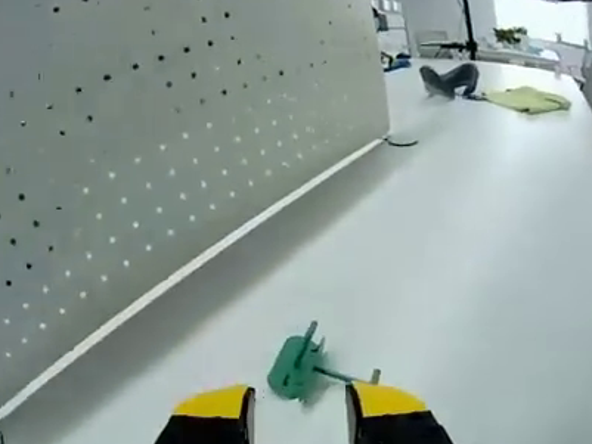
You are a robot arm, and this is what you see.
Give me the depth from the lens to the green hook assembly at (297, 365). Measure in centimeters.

I'd say 18.0cm.

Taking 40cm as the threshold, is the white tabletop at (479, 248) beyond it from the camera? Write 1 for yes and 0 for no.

0

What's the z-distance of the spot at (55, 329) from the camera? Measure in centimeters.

Around 20.6cm.

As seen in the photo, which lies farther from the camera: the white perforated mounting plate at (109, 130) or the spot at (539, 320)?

Farther: the white perforated mounting plate at (109, 130)

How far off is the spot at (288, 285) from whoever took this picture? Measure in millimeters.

It's about 259mm away.

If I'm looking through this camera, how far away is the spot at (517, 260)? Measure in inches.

I'd say 8.6in.

